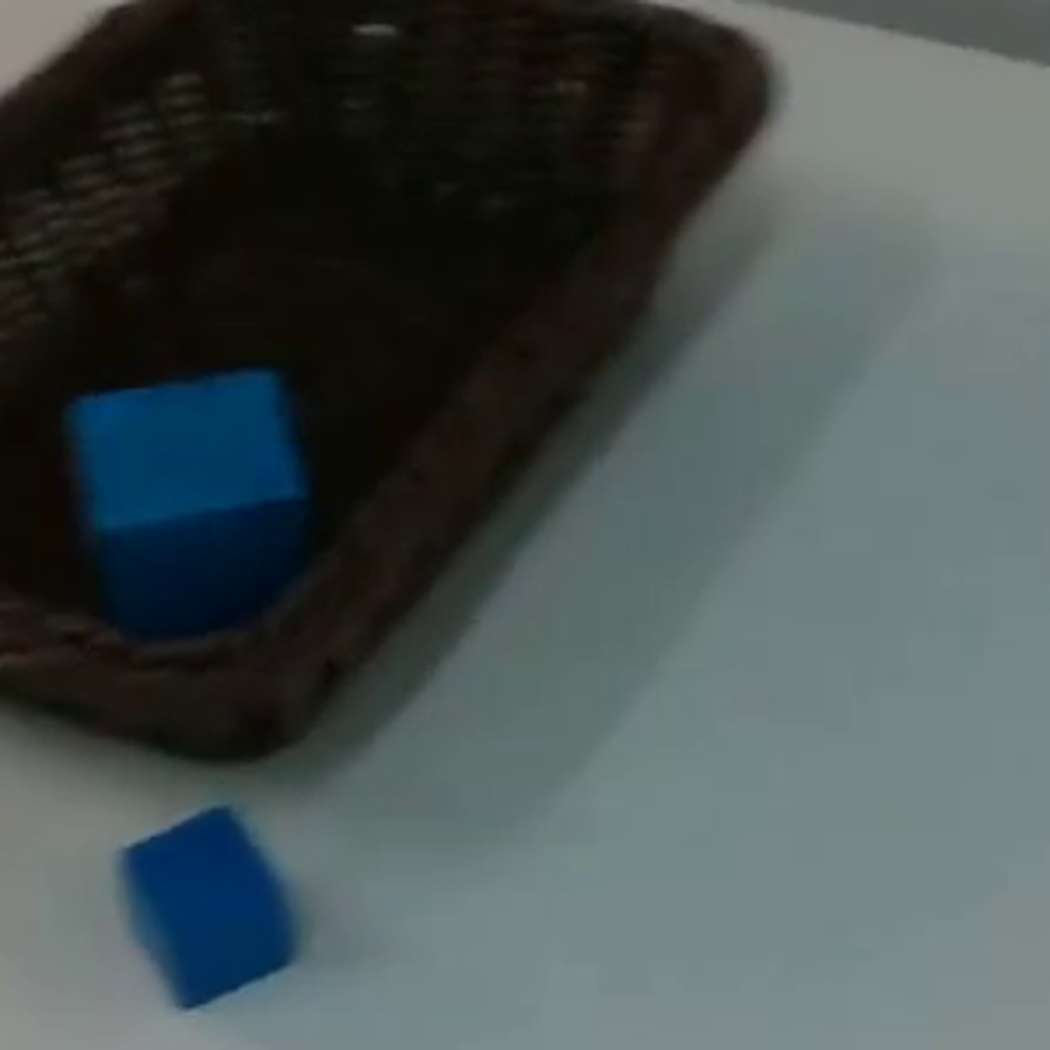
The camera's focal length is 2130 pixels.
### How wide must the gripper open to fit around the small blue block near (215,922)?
It measures about 3.2 centimeters.

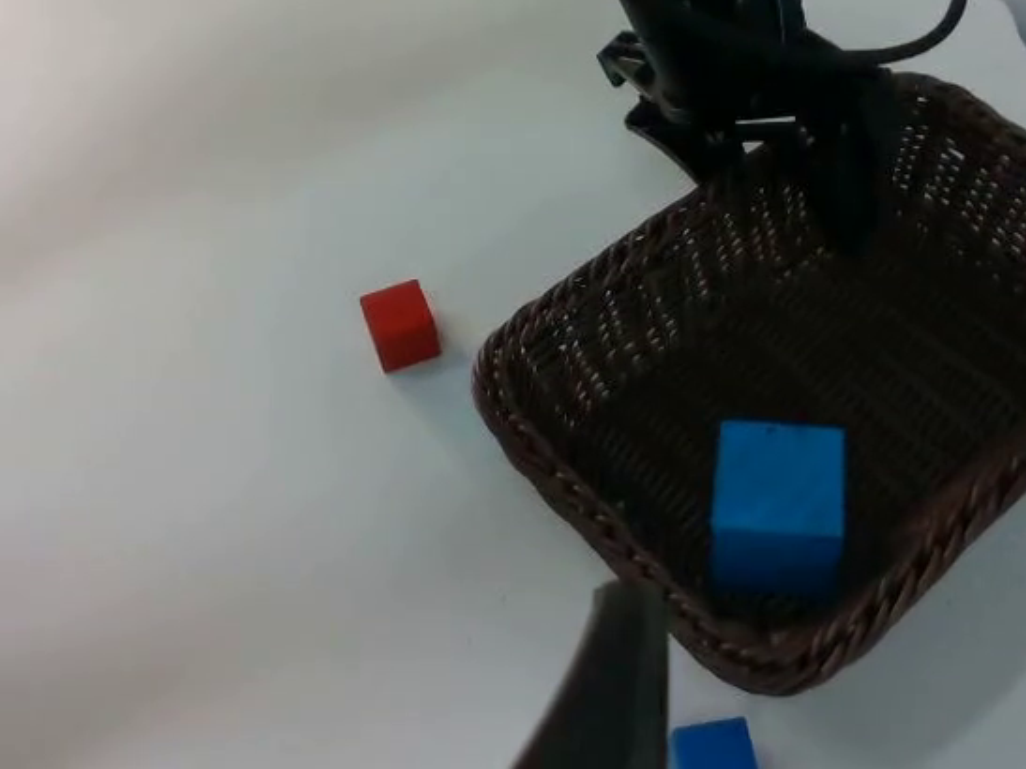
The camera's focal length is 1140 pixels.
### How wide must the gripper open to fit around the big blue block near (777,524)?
It measures about 5.0 centimeters.

